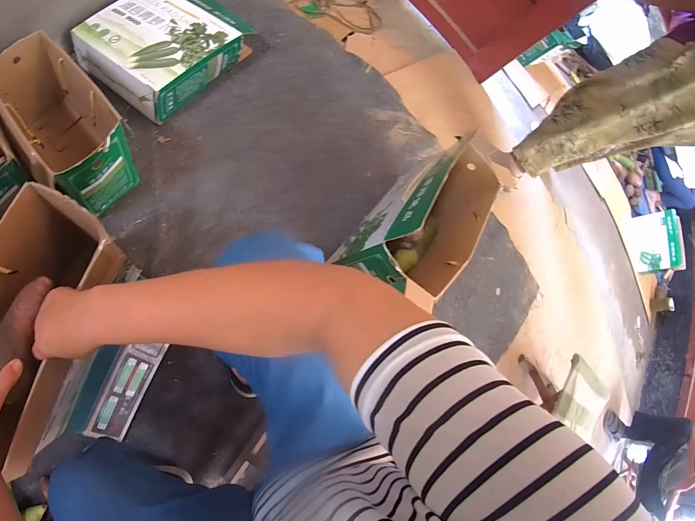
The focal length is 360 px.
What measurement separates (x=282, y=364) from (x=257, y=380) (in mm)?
52

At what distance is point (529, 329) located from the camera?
110.1 centimetres

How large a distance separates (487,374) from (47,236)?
21.70 inches

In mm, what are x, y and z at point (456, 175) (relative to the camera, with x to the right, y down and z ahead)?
(282, -218, 872)

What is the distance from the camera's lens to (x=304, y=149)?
844 mm

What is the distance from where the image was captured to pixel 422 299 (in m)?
0.595

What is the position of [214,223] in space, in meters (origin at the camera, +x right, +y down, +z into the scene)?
(-0.286, -0.083, 0.737)

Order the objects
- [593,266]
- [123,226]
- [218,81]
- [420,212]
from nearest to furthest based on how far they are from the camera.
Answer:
[420,212]
[123,226]
[218,81]
[593,266]

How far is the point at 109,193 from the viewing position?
585mm

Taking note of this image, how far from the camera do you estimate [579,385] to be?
2.742ft

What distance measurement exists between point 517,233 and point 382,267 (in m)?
0.760

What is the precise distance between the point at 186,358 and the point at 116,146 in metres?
0.434

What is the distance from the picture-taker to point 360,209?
0.891 meters

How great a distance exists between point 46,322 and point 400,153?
926 mm

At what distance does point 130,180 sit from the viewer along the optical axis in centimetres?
63.6

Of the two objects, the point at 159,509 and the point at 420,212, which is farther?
the point at 420,212

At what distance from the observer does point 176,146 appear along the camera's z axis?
730mm

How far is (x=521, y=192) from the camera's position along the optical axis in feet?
3.987

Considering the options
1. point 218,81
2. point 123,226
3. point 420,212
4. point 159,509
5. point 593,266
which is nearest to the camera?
point 159,509

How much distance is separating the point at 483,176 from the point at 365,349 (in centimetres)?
66.9

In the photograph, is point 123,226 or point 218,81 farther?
point 218,81

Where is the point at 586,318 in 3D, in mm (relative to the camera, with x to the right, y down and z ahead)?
(1066, 235, 1303)
